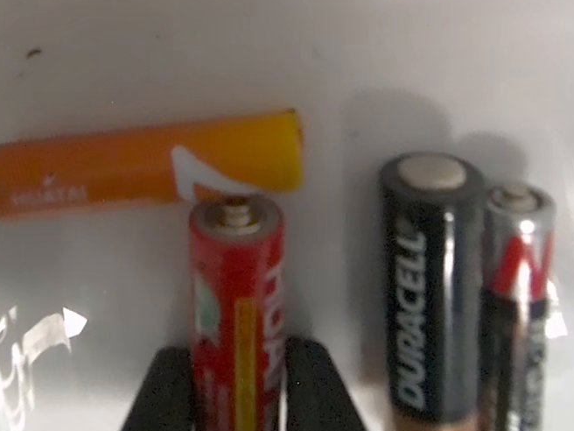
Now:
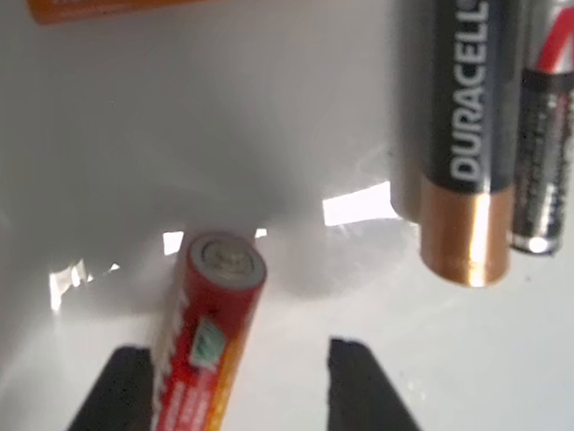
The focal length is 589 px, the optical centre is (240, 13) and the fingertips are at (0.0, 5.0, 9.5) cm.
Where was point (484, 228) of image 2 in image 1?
out of view
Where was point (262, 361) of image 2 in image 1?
out of view
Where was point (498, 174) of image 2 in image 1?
[450, 407]
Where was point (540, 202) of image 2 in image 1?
out of view
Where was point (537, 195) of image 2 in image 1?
[501, 423]
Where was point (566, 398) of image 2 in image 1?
out of view
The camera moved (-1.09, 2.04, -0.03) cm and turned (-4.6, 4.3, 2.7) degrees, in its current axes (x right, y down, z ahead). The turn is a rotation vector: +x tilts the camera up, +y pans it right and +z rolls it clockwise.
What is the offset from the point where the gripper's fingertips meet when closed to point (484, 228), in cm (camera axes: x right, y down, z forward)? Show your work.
Same point in image 1: out of view, so can't triangulate
Estimated depth: about 9.0 cm
Right of the camera: about 3.7 cm
Down from the camera: about 3.1 cm
From the fingertips = (right, down, depth) - fingertips = (3.7, 3.1, 9.0) - (0.0, 5.0, 9.5) = (3.7, -1.9, -0.5) cm
Would closing now pinch that exact spot? no
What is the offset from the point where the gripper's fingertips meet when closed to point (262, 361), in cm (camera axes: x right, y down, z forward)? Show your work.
Same point in image 1: out of view, so can't triangulate
Estimated depth: about 10.7 cm
Right of the camera: about 0.4 cm
Down from the camera: about 5.9 cm
From the fingertips = (right, down, depth) - fingertips = (0.4, 5.9, 10.7) - (0.0, 5.0, 9.5) = (0.4, 0.9, 1.2) cm
Would closing now pinch that exact spot? maybe
